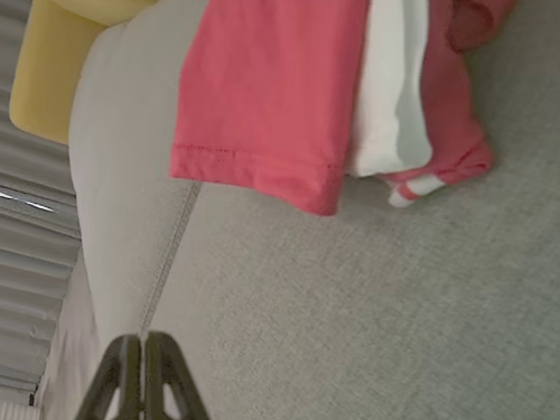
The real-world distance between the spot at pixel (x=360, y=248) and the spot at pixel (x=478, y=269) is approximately 2 in.
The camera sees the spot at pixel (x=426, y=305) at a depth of 7 in.
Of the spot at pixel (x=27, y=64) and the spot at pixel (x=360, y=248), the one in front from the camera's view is the spot at pixel (x=360, y=248).
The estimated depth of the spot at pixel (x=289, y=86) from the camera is 9 in.
